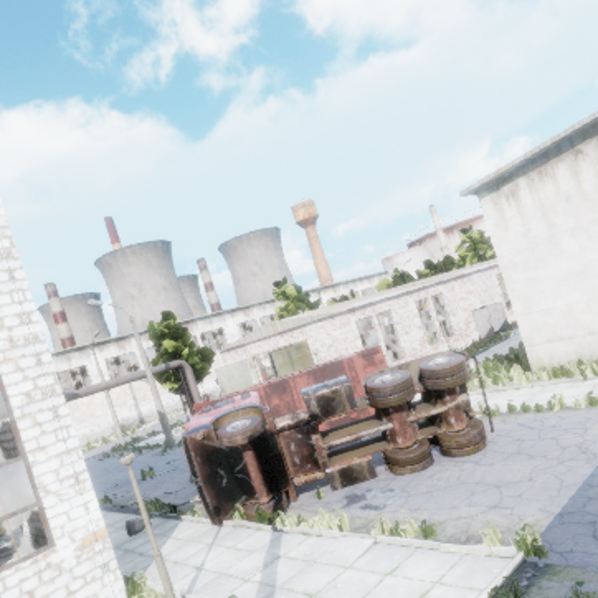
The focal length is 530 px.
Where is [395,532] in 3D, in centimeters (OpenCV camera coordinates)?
(195, 480, 1047)

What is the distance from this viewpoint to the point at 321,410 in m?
14.6

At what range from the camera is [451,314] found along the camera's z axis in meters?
37.5

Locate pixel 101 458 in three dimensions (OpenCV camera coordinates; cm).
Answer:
(-1485, 1210, 3802)

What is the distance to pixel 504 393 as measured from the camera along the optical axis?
67.3ft

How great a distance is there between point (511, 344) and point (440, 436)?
20.2 m

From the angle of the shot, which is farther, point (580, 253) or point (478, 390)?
point (478, 390)

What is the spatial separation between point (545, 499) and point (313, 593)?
501 centimetres

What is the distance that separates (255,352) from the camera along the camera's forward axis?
35.9m

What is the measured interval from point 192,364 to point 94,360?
18261 millimetres

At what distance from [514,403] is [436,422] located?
472cm

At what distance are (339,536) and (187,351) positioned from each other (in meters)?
30.2

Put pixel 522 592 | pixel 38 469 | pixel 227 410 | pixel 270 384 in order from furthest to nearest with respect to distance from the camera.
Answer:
1. pixel 270 384
2. pixel 227 410
3. pixel 38 469
4. pixel 522 592

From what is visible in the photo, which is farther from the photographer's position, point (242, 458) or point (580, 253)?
point (580, 253)

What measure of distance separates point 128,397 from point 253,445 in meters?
44.4

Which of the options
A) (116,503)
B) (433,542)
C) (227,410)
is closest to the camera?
(433,542)

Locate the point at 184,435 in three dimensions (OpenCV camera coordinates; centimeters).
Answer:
(-327, 391, 1451)

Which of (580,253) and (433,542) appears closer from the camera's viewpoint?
(433,542)

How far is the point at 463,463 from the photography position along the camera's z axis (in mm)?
14002

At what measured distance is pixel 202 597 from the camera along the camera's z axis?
1042cm

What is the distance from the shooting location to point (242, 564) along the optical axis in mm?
11468

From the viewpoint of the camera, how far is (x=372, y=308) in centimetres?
3177

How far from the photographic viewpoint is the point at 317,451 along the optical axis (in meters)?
14.5
